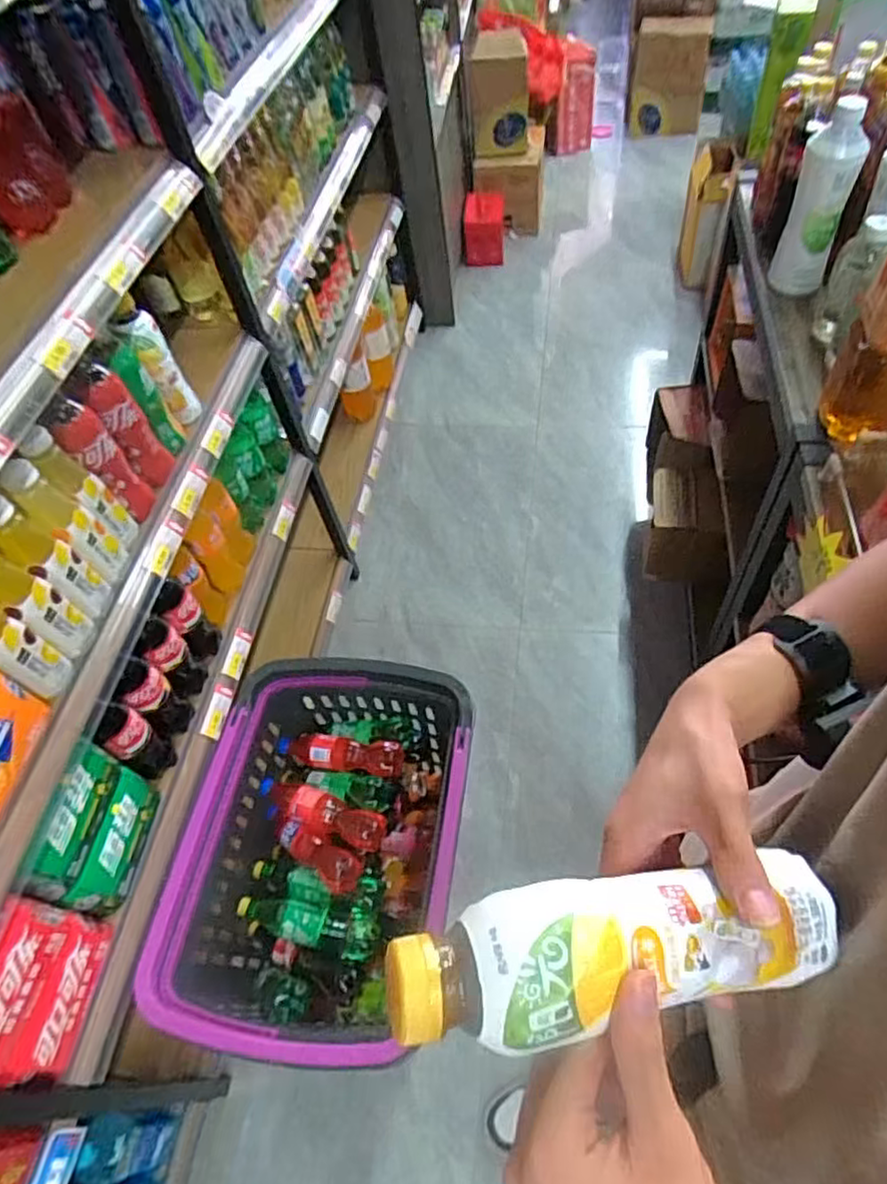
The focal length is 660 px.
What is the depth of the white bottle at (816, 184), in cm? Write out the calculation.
Edge pixels: (856, 95), (783, 296)
True span: about 35.1 cm
Span in the image = sqrt((856 - 783)^2 + (296 - 95)^2) = 214 px
Distance from the camera = focal length * true span / span in the image = 660 * 35.1 / 214 = 108.3 cm
